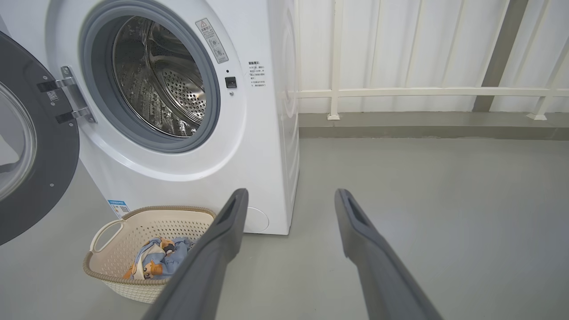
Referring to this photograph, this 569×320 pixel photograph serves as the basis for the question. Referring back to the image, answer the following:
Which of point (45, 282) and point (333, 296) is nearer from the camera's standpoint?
point (333, 296)

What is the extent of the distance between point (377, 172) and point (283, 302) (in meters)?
0.632

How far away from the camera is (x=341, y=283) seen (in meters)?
0.517

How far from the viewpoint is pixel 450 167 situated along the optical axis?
896 millimetres

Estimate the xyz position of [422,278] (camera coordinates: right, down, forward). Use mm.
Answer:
(329, 279, 511)

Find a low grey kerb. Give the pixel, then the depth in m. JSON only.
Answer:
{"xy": [422, 127], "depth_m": 1.116}

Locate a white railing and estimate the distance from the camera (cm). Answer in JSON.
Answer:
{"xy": [422, 91], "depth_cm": 110.6}

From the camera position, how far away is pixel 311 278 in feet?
1.754

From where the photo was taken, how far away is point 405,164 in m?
0.949

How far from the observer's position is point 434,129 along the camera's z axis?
43.68 inches

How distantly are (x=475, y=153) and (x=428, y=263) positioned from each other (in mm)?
725

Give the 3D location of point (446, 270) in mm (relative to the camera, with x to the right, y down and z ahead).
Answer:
(393, 268, 519)

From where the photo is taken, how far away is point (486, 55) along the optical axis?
3.337 ft

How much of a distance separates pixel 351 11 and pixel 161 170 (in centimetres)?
106.2

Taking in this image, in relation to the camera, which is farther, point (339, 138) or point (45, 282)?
point (339, 138)

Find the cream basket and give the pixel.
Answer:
(110, 270)

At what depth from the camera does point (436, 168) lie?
35.37 inches

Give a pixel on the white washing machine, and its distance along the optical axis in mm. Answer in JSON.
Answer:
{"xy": [267, 147], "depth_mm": 482}

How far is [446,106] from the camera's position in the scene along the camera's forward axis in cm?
122.9

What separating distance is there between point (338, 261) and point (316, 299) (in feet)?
0.379

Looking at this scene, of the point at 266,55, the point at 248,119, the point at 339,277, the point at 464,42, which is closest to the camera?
the point at 266,55
